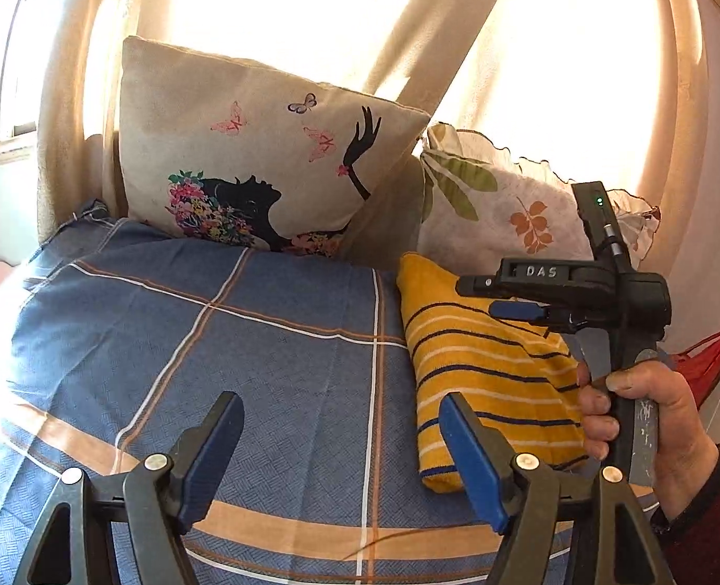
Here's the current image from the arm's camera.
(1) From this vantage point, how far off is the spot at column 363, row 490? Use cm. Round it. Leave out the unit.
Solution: 19
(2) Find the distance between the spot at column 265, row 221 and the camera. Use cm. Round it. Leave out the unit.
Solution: 38
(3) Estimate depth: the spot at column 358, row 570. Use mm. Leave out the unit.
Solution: 139
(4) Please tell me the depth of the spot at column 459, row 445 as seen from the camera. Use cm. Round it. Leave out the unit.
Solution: 9
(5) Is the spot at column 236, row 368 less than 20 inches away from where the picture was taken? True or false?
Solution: True
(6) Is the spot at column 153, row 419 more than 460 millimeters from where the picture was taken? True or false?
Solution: False
